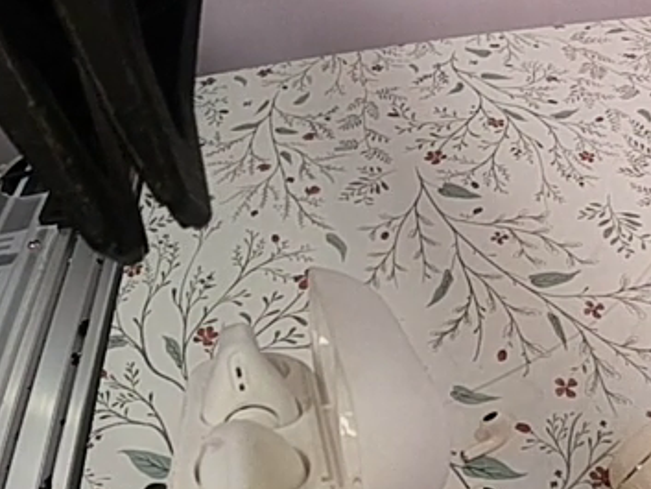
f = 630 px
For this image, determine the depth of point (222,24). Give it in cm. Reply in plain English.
Point (222,24) appears at a camera distance of 70.7 centimeters.

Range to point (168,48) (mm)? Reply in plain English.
Seen from the camera, point (168,48) lies at a depth of 127 millimeters.

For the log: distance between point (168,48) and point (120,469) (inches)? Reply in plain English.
The vector from point (168,48) to point (120,469) has a length of 10.2 inches.

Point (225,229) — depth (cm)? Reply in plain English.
In camera coordinates, point (225,229) has a depth of 46.2 centimeters.

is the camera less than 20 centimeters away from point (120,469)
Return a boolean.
False

